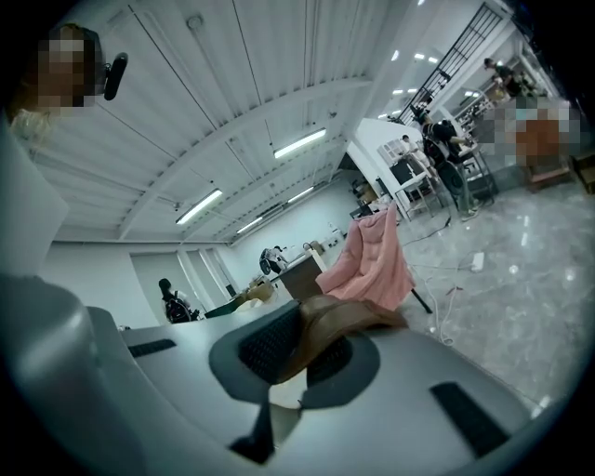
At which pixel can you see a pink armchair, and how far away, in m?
x=377, y=261, 0.7 m
